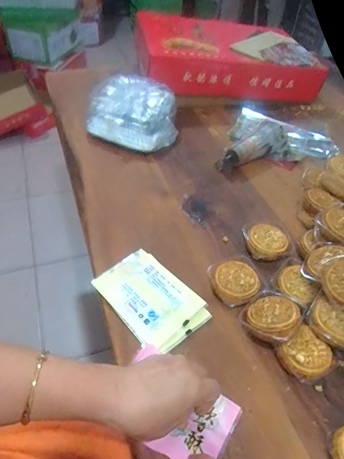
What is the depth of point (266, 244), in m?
0.56
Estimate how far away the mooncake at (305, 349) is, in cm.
45.1
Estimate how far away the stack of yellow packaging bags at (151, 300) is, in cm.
50.5
